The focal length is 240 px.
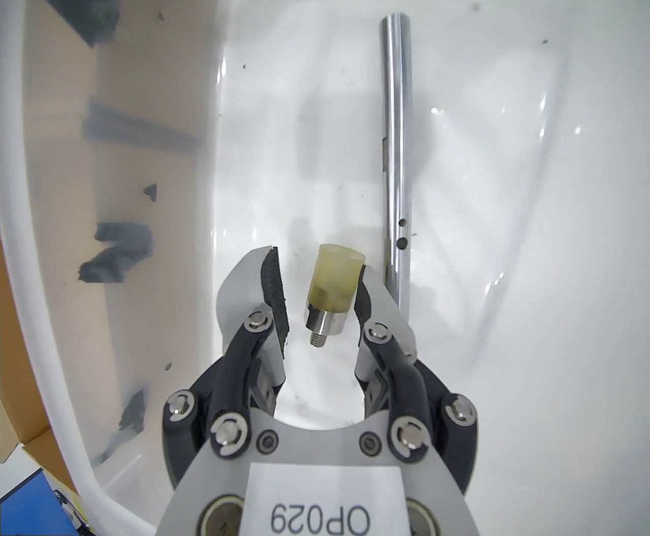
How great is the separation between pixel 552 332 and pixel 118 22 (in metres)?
0.25

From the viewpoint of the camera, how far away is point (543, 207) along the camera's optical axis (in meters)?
0.11

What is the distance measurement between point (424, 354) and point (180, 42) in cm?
21.2

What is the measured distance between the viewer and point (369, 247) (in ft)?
0.45

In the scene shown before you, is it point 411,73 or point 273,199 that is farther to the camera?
point 273,199

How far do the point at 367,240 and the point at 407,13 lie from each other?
0.11 metres

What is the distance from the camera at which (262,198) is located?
0.481ft

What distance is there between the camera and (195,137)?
0.14m

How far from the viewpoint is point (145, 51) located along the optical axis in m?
0.10

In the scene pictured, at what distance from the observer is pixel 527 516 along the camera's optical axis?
5.97 inches

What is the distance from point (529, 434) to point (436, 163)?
0.563 ft

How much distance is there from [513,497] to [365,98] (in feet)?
0.89

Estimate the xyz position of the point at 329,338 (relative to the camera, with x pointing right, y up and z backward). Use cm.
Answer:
(0.9, -4.3, -15.8)

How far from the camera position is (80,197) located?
0.09 meters

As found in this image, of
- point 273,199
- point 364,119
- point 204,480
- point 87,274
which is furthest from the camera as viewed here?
point 273,199

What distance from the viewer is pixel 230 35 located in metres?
0.13

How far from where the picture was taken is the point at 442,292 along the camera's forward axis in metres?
0.13

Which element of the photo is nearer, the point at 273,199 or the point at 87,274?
the point at 87,274

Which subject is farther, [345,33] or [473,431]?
[345,33]

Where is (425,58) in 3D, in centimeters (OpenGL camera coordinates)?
(5.2, 10.0, -10.7)

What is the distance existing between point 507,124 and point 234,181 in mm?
146

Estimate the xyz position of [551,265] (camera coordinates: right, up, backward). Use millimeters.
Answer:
(118, 4, -115)

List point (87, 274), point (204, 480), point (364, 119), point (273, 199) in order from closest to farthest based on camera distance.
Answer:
1. point (204, 480)
2. point (87, 274)
3. point (364, 119)
4. point (273, 199)
